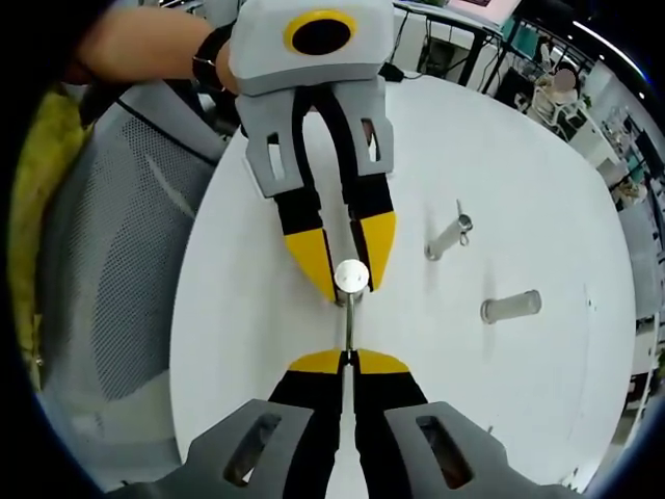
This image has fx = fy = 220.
What's the additional depth of the spot at column 475, row 94 compared with the spot at column 217, row 212 (cm)? Just the number.
=> 13.0
Less than 8 cm between the lens and the spot at column 299, row 279? (yes/no)
=> No
Which of the spot at column 368, row 67 and the spot at column 425, row 290 is at the front, depth-wise?
=> spot at column 368, row 67
Say how far the spot at column 368, row 67 is from the spot at column 475, row 94. [cm] Just the number.
=> 46.9
Checking: how far is the spot at column 270, row 201 from my camera right now (cm)? Just the number.
=> 20.6
